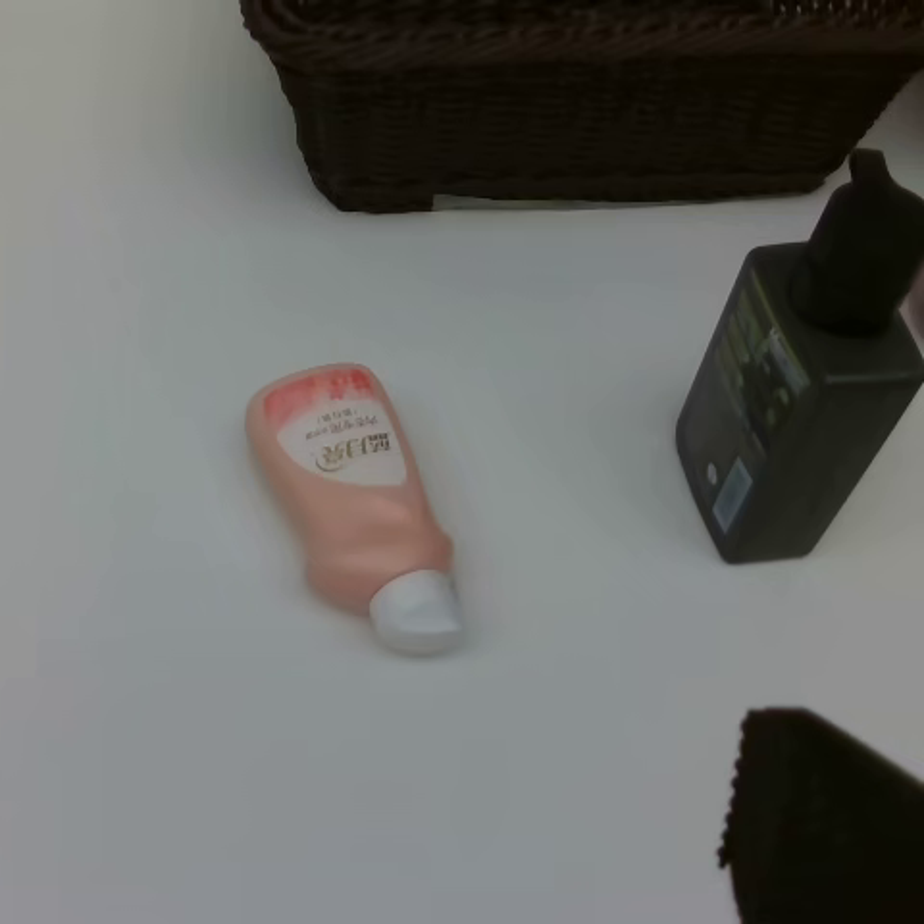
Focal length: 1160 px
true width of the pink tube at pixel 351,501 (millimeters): 48
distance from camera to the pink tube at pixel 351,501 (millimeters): 400
